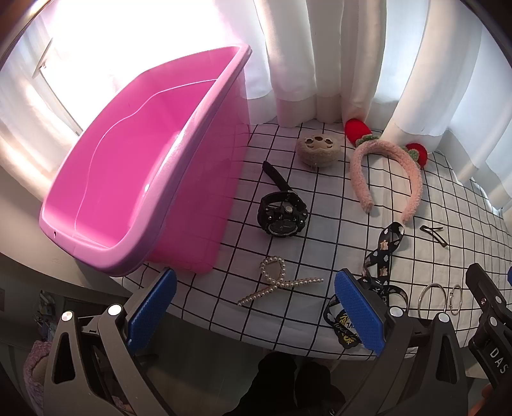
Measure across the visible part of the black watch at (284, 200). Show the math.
Actual size: about 6.4 cm
Endpoints: (261, 198), (304, 202)
Size in the image = sqrt((304 - 261)^2 + (202 - 198)^2) = 43 px
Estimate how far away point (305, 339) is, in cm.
21.7
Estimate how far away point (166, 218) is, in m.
0.12
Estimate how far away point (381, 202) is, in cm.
28.0
